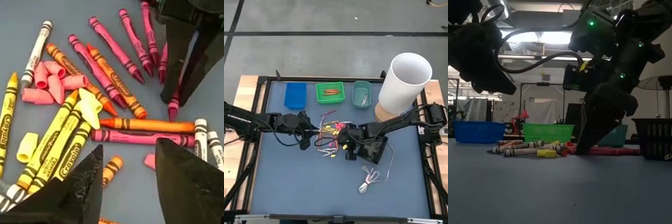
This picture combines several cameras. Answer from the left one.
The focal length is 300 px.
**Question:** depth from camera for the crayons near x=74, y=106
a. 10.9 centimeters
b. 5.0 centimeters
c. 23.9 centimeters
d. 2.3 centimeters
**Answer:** c

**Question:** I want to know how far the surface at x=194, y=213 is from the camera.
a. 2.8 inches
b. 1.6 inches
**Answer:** a

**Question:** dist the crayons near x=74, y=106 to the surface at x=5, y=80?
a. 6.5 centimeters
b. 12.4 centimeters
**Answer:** a

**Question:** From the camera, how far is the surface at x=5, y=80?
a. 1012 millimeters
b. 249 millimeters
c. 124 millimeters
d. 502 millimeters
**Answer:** b

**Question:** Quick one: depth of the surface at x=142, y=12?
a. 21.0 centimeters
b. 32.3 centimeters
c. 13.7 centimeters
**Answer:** b

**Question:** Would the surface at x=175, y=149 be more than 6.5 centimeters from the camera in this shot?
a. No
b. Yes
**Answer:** b

